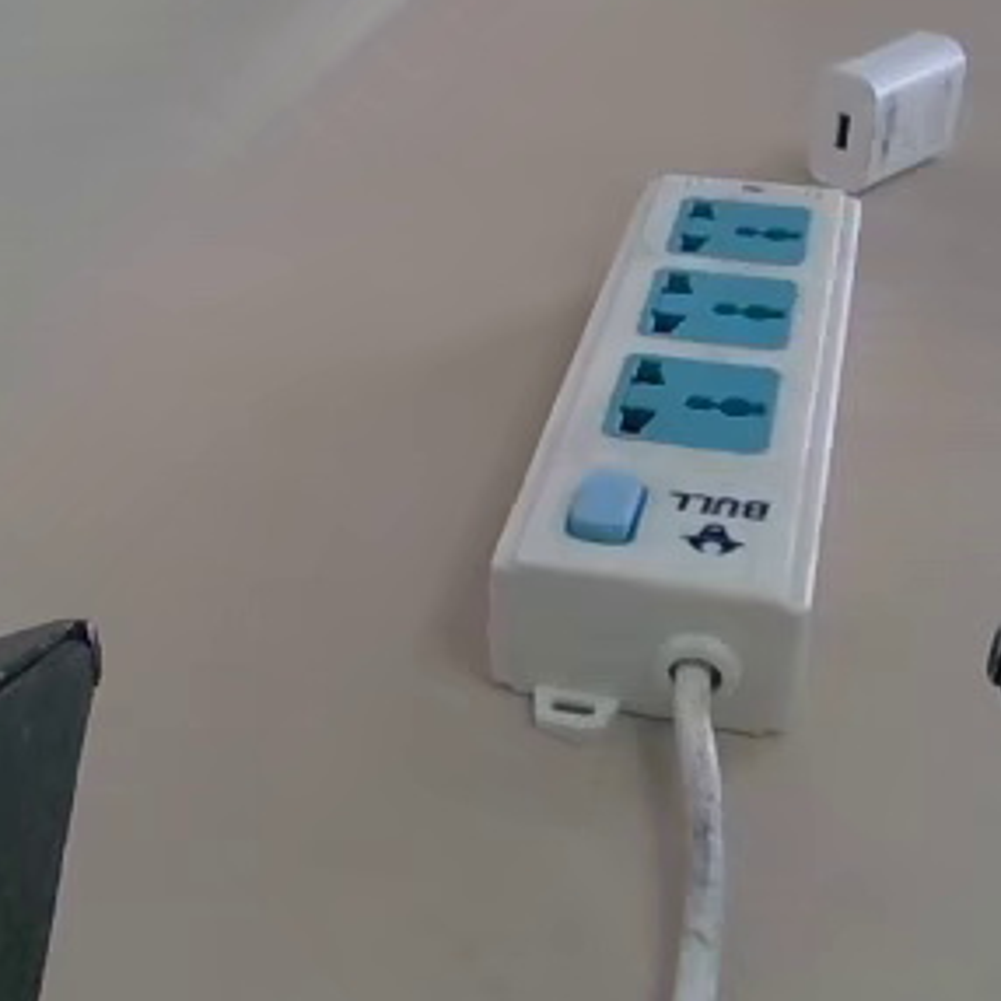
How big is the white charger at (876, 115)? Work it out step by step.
Actual size ≈ 5.1 cm
Opposite edges: (810, 144), (959, 81)
Size in the image = sqrt((959 - 810)^2 + (144 - 81)^2) = 162 px
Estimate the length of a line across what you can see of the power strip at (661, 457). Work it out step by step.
Actual size ≈ 5.3 cm
Opposite edges: (540, 442), (824, 478)
Size in the image = sqrt((824 - 540)^2 + (478 - 442)^2) = 286 px
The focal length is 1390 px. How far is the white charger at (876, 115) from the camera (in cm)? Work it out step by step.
Depth = focal length * actual size / size in the image = 1390 * 5.1 / 162 = 43.8 cm
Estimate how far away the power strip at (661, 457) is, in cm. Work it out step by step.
Depth = focal length * actual size / size in the image = 1390 * 5.3 / 286 = 25.8 cm
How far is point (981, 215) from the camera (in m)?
0.405
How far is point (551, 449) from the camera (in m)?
0.265
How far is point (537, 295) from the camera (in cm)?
38.1
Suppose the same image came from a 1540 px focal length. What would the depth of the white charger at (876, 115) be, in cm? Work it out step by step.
Depth = focal length * actual size / size in the image = 1540 * 5.1 / 162 = 48.5 cm
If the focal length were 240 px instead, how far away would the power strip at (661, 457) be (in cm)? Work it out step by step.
Depth = focal length * actual size / size in the image = 240 * 5.3 / 286 = 4.4 cm
